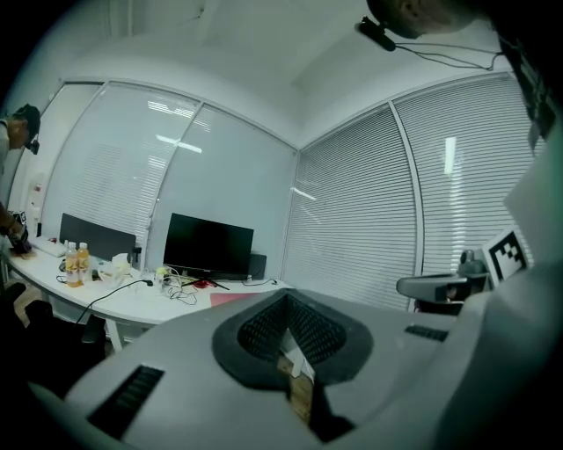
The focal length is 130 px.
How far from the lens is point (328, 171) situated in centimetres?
117.3

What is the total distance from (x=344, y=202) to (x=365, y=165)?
337mm

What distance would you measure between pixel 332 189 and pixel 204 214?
1.116 meters

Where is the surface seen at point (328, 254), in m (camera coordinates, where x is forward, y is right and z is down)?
(1.001, 0.363, 0.242)

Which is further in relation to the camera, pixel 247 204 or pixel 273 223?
pixel 273 223

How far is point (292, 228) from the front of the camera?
55.72 inches

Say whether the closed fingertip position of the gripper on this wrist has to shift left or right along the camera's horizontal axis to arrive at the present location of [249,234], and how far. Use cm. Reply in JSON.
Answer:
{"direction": "left", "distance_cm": 27.3}

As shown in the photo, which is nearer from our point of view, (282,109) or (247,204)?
(247,204)

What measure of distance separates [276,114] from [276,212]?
131.9 cm

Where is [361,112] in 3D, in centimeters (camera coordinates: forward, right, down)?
(89.9, 72.2, -102.5)

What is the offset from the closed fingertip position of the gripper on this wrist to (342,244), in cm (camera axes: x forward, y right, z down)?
(81.5, 43.6, 10.1)

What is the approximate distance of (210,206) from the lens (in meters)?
1.045

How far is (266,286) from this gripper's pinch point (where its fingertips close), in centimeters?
108.7

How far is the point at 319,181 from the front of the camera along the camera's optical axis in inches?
49.07

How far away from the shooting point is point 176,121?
2.734ft

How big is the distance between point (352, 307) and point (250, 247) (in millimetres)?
1019

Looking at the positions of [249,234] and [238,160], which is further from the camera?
[238,160]

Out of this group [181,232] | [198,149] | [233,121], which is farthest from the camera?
[233,121]

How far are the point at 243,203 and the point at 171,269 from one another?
2.712 feet

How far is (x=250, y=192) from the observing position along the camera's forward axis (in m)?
1.255

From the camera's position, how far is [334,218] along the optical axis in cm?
102.7

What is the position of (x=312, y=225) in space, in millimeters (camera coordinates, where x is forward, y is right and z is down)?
(1201, 277, 14)

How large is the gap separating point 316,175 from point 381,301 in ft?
3.956

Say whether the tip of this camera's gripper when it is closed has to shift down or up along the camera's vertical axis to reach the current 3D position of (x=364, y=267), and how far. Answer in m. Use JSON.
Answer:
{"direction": "down", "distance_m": 0.231}

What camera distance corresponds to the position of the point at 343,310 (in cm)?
6.6

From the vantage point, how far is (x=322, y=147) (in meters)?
1.304

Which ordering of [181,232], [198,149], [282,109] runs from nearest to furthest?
[181,232], [198,149], [282,109]
